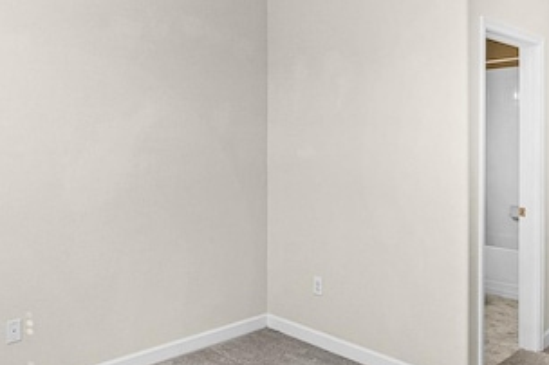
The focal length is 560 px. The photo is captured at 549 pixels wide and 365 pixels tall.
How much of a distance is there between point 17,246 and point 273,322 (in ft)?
6.49

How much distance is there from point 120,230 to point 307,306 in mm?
1432

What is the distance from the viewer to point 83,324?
10.8 ft

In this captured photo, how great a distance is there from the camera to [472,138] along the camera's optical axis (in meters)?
3.05

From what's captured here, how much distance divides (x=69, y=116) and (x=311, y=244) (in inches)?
72.2

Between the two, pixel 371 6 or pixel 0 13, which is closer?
pixel 0 13

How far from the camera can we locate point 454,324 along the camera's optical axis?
314cm

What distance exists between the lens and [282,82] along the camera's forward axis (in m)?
4.08

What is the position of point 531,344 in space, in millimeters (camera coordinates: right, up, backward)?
(1699, -1049, -3824)

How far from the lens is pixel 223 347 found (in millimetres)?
3885

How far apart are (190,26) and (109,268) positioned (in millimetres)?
1622

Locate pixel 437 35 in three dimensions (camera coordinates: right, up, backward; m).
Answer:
(0.92, 0.84, -3.08)

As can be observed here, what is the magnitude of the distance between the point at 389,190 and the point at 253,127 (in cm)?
118

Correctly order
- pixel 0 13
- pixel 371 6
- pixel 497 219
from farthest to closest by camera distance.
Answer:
pixel 497 219, pixel 371 6, pixel 0 13

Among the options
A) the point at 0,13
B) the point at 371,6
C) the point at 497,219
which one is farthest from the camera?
the point at 497,219

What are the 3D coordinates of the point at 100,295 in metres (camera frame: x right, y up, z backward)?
(-1.01, -0.64, -3.34)

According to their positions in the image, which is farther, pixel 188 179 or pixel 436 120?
pixel 188 179

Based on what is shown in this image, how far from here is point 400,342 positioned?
3435 millimetres

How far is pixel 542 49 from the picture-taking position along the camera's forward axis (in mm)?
3664

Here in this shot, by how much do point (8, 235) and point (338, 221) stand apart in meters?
2.00

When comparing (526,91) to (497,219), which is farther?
(497,219)

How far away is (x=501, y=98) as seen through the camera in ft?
17.0

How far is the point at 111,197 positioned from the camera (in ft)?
10.9
